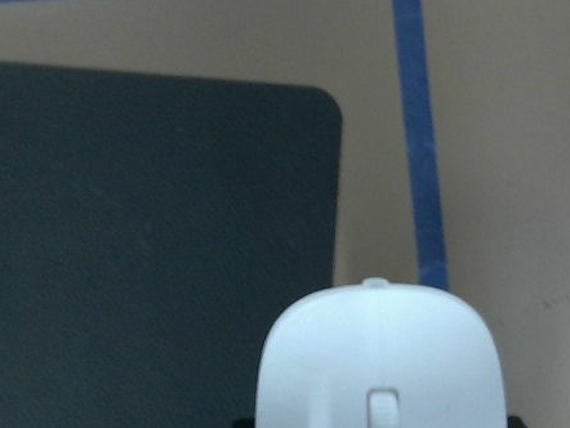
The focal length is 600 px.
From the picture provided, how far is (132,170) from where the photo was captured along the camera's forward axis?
204 mm

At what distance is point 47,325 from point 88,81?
0.08 m

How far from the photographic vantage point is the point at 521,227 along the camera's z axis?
20.4cm

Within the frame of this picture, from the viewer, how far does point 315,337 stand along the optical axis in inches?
5.18

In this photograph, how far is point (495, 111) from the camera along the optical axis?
0.20 m

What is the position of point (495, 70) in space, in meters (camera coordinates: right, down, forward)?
(0.073, -0.050, 0.203)

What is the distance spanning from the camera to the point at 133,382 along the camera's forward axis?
0.20 m

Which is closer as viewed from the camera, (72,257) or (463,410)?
(463,410)

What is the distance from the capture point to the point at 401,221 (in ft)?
0.67

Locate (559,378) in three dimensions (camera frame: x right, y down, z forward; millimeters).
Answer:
(98, 59, 205)

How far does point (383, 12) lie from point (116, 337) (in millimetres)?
143

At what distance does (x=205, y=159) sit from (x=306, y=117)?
37 mm

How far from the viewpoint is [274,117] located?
204 millimetres

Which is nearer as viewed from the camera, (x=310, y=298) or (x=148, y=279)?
(x=310, y=298)

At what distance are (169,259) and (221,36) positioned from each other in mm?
77

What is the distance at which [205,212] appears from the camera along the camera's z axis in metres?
0.20

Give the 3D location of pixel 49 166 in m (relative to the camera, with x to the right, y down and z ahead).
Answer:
(-0.077, -0.015, 0.205)

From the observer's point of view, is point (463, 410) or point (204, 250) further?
point (204, 250)

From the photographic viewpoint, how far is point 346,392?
0.13m

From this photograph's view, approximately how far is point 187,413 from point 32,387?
0.171ft
